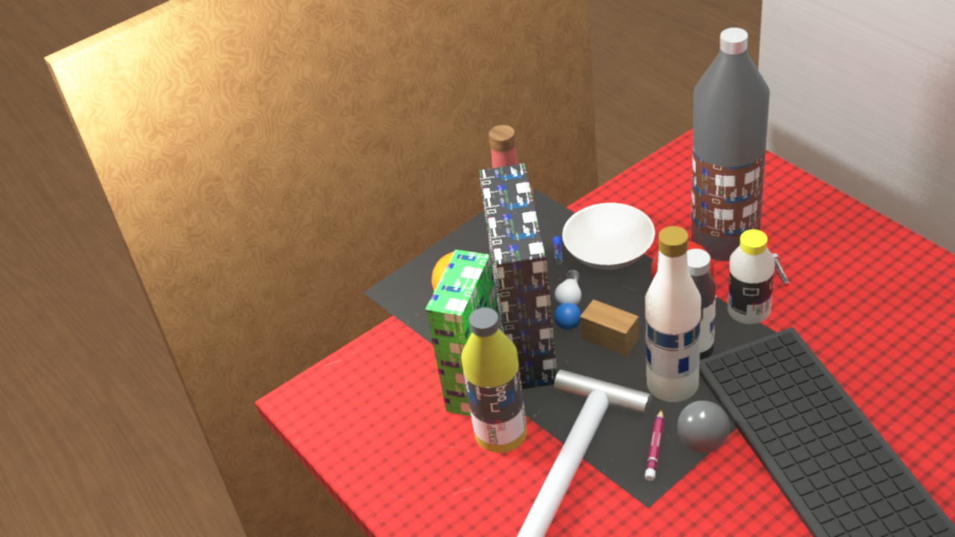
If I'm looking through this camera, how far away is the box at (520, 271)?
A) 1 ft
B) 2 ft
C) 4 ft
C

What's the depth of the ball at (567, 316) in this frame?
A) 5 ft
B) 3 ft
A

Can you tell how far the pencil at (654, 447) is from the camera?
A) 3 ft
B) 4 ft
B

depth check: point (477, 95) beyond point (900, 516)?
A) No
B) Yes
B

